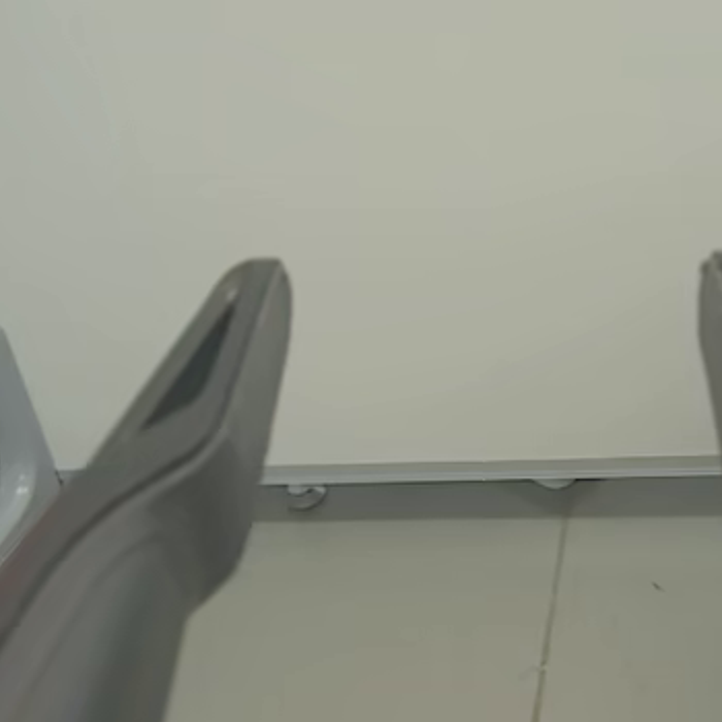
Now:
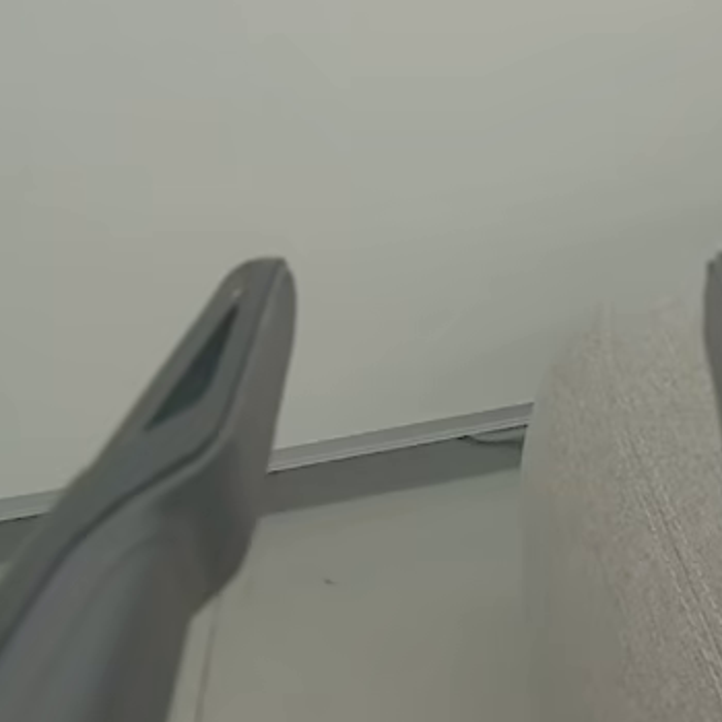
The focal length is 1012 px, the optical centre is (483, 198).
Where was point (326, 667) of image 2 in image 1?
[655, 664]
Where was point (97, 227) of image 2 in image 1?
[495, 240]
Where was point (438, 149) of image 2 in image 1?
out of view
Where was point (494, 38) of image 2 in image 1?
out of view
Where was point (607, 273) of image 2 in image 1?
out of view
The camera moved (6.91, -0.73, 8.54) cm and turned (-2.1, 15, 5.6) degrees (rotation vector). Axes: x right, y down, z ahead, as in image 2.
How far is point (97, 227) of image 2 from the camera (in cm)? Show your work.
In image 1: (495, 240)
Lens distortion: small
Without the rotation = (495, 240) rotated by (2.1, -15, -5.6) degrees = (228, 215)
Disparity in x = 228 − 97 = 131 px
Pixels from centre = 228 − 483 = -255 px
Depth = (focal length × move right − pixels from centre × move ahead) ÷ disparity = (1012 × 6.91 − (-255) × 8.54) ÷ 131 = (6992.92 − (-2177.7)) ÷ 131 = 9170.62 ÷ 131 = 70.0 cm
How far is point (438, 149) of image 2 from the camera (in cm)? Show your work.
In image 1: out of view, so can't triangulate
Depth by eye ≈ 71.2 cm
